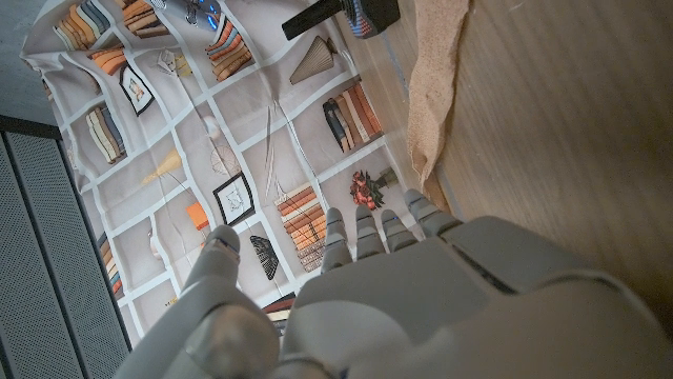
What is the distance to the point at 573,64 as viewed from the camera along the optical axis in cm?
9.6

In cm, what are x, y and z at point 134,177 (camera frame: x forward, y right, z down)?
(66.8, -56.3, -4.6)

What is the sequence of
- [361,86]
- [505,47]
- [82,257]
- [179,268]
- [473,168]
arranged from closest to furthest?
[505,47] < [473,168] < [361,86] < [179,268] < [82,257]

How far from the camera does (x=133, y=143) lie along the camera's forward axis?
2.211 feet

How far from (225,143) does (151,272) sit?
0.389m

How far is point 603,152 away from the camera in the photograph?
98mm

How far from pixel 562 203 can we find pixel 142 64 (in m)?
0.873

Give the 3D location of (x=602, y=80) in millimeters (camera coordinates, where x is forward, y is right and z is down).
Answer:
(88, 102, -40)

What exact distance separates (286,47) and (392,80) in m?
0.389

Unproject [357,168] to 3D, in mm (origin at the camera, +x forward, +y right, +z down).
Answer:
(570, 63, -58)

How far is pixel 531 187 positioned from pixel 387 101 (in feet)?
0.974

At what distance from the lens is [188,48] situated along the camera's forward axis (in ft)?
2.072

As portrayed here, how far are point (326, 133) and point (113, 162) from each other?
640 millimetres

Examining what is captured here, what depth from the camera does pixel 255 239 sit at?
60.1 centimetres

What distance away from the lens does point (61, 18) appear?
2.358 ft

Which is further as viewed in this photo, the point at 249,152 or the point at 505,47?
the point at 249,152

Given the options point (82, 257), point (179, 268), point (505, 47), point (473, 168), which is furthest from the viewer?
point (82, 257)

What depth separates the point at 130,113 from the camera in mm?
681

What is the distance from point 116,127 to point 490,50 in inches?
36.06

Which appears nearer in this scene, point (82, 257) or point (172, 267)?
point (172, 267)

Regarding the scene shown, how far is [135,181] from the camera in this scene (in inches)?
26.25

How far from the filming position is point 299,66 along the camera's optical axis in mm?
595

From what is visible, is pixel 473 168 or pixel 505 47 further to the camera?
pixel 473 168
